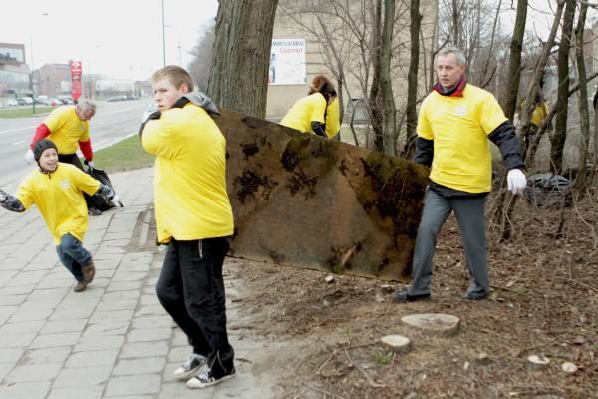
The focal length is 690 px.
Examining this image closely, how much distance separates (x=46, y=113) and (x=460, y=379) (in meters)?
67.6

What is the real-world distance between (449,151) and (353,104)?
6.74 meters

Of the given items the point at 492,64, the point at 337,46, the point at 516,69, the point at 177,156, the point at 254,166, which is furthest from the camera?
the point at 337,46

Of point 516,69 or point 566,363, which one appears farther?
point 516,69

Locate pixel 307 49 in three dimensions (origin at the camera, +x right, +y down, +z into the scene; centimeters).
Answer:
(42, -738, 3416)

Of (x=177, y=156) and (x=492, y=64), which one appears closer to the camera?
(x=177, y=156)

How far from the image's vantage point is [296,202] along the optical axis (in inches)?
202

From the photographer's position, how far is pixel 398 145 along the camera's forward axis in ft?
32.7

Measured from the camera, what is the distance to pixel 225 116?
5.00 m

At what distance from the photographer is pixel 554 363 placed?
3762 millimetres

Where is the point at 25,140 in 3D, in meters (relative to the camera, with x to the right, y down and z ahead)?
(-11.53, -2.50, 29.27)

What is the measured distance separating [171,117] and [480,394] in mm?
2117

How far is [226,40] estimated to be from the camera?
7.34 metres

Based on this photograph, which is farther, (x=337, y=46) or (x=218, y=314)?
(x=337, y=46)

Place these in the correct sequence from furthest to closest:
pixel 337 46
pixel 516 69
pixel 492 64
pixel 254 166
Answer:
pixel 337 46 > pixel 492 64 > pixel 516 69 > pixel 254 166

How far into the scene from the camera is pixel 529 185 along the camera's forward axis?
7.00 metres

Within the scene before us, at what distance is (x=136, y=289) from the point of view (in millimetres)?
6188

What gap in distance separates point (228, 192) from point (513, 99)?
122 inches

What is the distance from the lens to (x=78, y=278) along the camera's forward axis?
20.4 ft

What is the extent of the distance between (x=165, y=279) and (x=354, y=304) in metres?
1.71

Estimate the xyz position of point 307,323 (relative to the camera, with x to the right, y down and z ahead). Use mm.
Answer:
(59, 869, 4863)

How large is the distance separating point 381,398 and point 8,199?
11.9 feet

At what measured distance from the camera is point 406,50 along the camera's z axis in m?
13.9
